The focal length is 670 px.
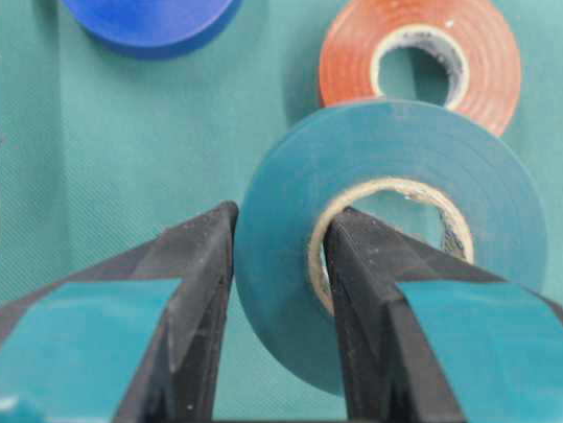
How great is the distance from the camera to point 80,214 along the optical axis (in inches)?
10.09

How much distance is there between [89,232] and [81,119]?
4.4cm

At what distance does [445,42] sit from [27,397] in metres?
0.213

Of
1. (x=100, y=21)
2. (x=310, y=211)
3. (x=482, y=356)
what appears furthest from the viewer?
(x=100, y=21)

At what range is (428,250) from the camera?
0.120 m

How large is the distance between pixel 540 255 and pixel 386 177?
35 mm

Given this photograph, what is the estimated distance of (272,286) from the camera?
5.57 inches

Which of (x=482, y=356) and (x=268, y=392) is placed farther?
(x=268, y=392)

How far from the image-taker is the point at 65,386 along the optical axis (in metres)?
0.075

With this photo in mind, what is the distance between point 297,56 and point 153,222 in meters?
0.086

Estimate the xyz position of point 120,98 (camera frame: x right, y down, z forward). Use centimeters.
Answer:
(-6.3, -4.4, 25.9)

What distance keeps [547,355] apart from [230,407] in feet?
0.625

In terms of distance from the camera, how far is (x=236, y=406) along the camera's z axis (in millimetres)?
252

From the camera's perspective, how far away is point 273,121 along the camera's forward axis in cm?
26.0

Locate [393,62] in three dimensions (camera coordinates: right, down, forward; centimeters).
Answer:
(4.4, -5.9, 26.3)

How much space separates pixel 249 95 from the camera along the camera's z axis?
261mm

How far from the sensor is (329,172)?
13.6cm

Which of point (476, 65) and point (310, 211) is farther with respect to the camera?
point (476, 65)

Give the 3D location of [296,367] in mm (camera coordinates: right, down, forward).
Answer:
(3, 34, 146)

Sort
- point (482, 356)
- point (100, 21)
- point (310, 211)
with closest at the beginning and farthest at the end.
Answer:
point (482, 356) → point (310, 211) → point (100, 21)

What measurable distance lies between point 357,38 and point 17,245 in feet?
0.499

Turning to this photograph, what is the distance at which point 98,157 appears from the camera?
25.8cm

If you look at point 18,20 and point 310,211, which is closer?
point 310,211
